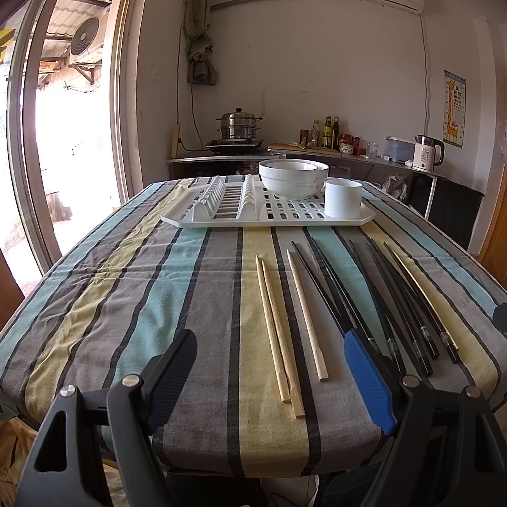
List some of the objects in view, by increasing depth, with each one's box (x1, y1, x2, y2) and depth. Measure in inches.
- wooden chopstick: [255, 255, 291, 402]; 5.8 in
- black chopstick: [366, 243, 433, 377]; 6.1 in
- wooden chopstick: [286, 249, 328, 381]; 6.5 in
- black chopstick: [384, 243, 461, 363]; 6.9 in
- wooden chopstick: [261, 259, 305, 418]; 7.0 in
- black chopstick: [349, 240, 407, 375]; 8.2 in
- white cup: [324, 178, 362, 220]; 14.9 in
- white bowl: [259, 159, 329, 200]; 17.5 in
- white dish rack: [161, 175, 375, 228]; 18.1 in
- white electric kettle: [412, 135, 445, 171]; 43.7 in
- plastic storage container: [383, 136, 415, 163]; 51.9 in
- plastic bag: [382, 174, 408, 202]; 58.4 in
- glass bottle: [321, 116, 333, 148]; 59.2 in

